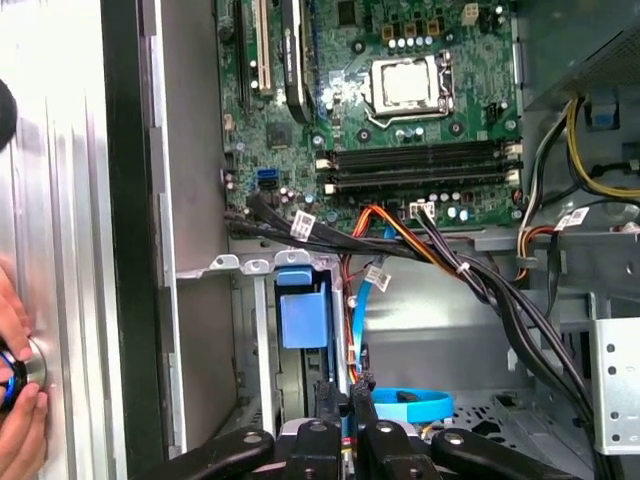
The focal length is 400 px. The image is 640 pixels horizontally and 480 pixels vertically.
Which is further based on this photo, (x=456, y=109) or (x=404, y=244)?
(x=456, y=109)

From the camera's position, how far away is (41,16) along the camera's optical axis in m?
0.374

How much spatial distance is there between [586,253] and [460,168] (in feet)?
0.368

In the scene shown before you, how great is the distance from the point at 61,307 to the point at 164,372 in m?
0.255

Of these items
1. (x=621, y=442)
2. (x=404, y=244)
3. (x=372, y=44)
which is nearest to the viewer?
(x=621, y=442)

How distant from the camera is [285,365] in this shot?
0.198 meters

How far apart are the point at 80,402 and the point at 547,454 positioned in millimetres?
391

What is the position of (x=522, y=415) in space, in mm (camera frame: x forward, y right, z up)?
(297, 153, -130)

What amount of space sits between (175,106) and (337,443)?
0.223m

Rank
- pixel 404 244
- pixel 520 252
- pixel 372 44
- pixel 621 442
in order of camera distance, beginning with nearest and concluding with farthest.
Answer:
pixel 621 442 < pixel 404 244 < pixel 520 252 < pixel 372 44

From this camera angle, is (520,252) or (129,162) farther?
(520,252)

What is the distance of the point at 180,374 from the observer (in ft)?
0.615

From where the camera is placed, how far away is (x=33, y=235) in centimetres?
37.5

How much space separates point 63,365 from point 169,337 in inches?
10.45

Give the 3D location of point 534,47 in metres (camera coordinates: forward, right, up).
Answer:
(0.302, 0.166, 0.152)

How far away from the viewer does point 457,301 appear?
0.339 metres

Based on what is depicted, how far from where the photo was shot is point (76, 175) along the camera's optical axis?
14.59 inches

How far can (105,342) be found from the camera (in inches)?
14.55

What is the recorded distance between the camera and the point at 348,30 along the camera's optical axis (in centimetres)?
32.9

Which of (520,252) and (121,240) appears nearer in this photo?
(121,240)

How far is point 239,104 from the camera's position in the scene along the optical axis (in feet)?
1.099

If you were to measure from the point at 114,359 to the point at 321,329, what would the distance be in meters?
0.272

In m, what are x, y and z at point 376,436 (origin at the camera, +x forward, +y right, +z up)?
(0.106, 0.015, -0.052)
